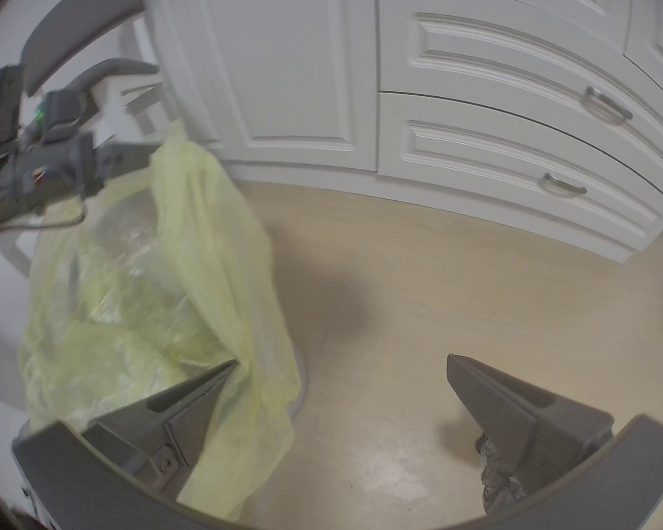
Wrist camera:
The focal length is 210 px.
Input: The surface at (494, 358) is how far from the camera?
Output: ~0.28 metres
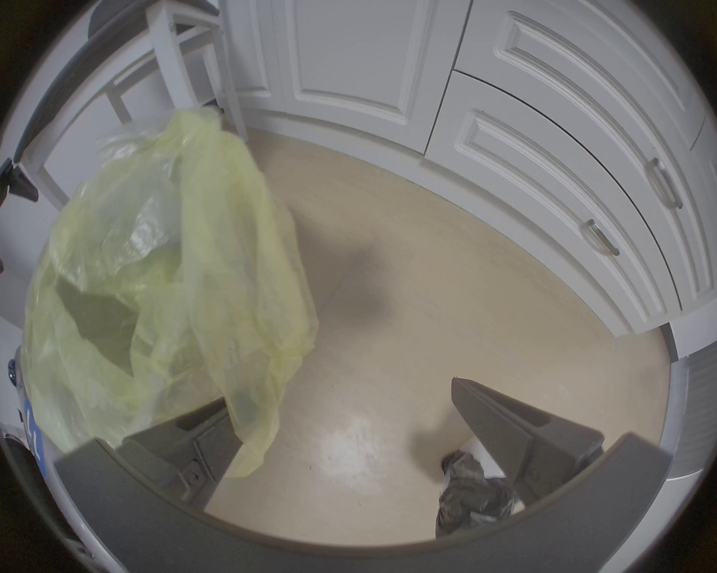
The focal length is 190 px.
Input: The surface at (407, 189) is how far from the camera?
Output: ~0.42 metres
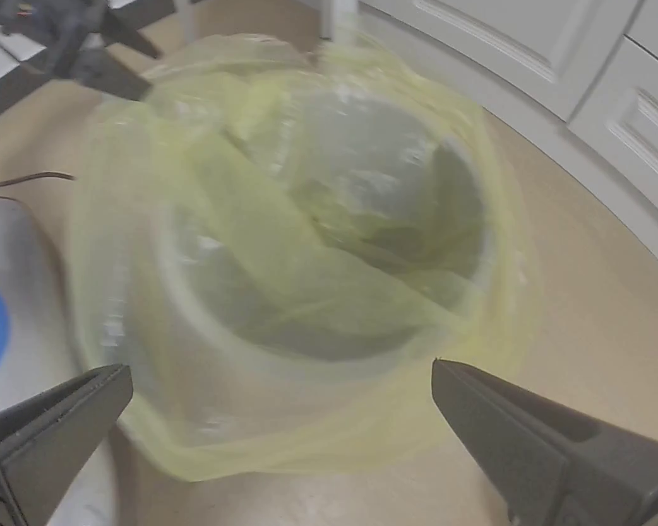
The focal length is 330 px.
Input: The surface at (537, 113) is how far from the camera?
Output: ~0.49 metres
